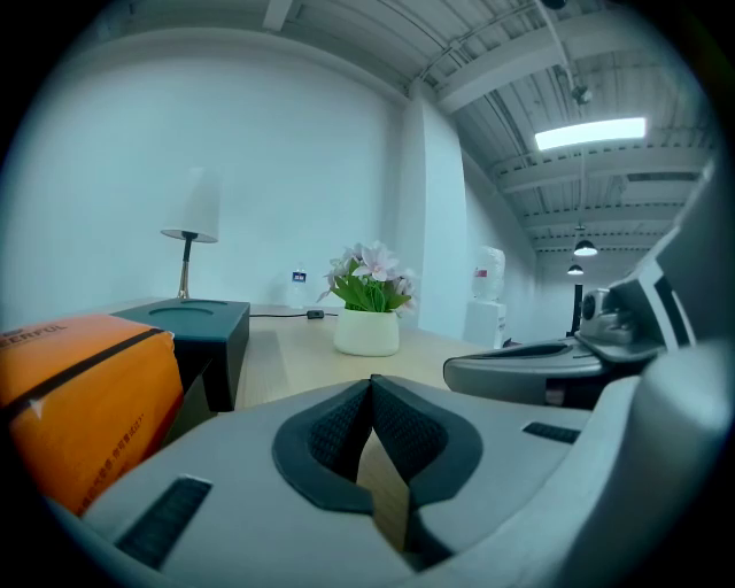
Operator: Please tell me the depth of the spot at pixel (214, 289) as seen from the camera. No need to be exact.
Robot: Somewhere near 61 centimeters.
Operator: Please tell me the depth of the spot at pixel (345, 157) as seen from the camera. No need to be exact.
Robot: Somewhere near 88 centimeters.
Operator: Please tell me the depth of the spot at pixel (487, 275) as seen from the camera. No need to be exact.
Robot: Somewhere near 130 centimeters.
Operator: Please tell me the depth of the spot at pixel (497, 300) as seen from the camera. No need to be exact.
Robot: Somewhere near 132 centimeters.
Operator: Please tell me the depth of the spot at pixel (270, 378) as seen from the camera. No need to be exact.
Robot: Somewhere near 18 centimeters.
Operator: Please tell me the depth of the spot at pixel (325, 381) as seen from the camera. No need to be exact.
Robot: Somewhere near 19 centimeters.
